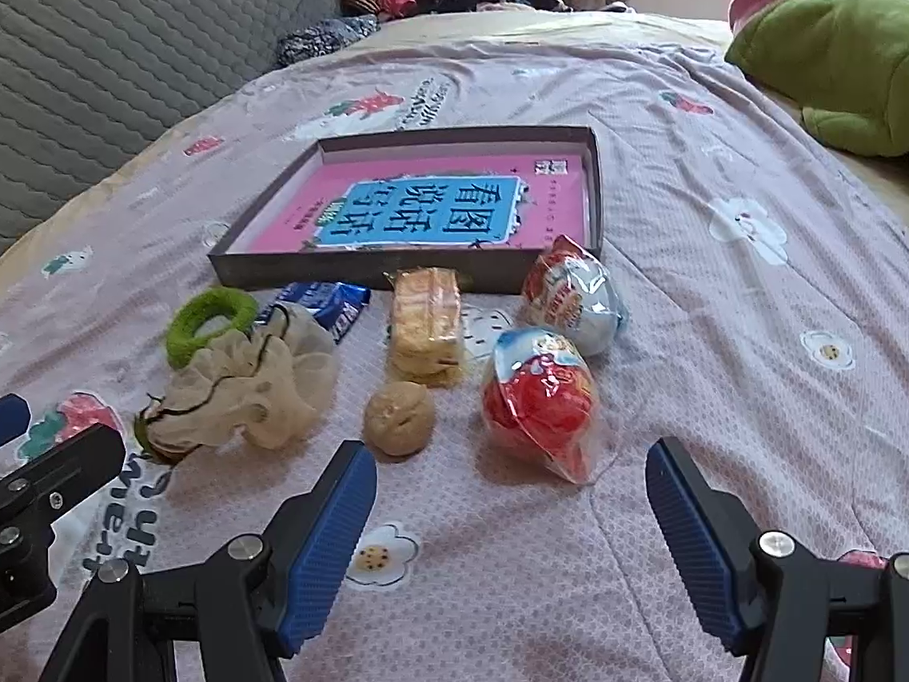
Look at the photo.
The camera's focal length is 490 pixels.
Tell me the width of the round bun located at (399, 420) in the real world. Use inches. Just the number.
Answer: 1.3
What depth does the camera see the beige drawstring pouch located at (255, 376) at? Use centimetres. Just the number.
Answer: 19.3
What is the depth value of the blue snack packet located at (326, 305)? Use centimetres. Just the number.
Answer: 27.9
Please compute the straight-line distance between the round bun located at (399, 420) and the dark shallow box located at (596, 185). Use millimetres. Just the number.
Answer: 257
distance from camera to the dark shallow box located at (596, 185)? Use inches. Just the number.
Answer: 14.9
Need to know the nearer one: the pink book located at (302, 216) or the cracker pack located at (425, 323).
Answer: cracker pack
